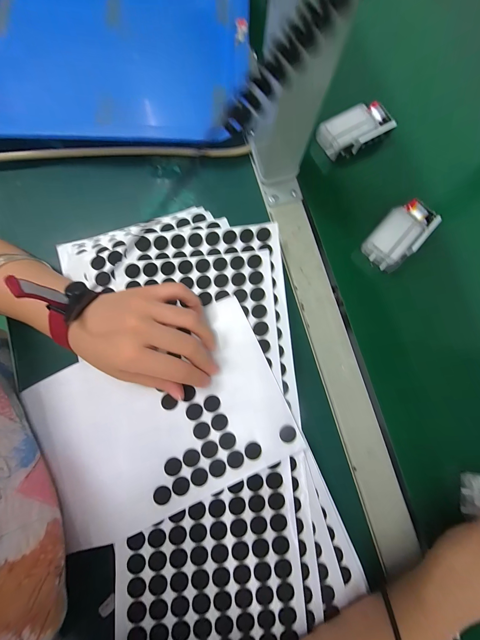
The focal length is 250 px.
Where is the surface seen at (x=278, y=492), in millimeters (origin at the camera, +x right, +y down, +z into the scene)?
(33, 150, 217)

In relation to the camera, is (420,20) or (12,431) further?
(420,20)

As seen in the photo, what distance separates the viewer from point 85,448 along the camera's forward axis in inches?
8.53

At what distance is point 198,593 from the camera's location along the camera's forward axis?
20.2 centimetres

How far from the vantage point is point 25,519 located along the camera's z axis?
0.18m

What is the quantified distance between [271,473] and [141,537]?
0.12 meters

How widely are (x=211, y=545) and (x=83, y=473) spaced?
0.405 ft

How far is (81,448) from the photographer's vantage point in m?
0.22

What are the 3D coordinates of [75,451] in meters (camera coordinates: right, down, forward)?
(-0.144, 0.114, 0.218)

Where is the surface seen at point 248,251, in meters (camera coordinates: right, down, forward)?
(0.009, -0.068, 0.248)

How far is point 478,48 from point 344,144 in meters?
0.40

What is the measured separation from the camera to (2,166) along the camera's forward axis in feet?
0.91

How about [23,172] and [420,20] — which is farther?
[420,20]

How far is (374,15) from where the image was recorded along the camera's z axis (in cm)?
36.8

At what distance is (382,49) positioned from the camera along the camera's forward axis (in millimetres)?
415

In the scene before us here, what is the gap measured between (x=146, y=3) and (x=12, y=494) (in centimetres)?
56.0

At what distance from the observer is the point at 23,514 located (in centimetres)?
18.3

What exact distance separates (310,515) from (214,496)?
87 mm

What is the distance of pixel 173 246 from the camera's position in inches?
9.75

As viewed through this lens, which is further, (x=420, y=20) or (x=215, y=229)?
(x=420, y=20)

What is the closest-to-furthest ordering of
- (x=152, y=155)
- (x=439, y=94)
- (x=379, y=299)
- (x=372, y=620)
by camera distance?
(x=372, y=620)
(x=152, y=155)
(x=439, y=94)
(x=379, y=299)

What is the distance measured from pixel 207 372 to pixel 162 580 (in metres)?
0.17

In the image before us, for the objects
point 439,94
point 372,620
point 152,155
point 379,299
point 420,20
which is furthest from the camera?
point 379,299
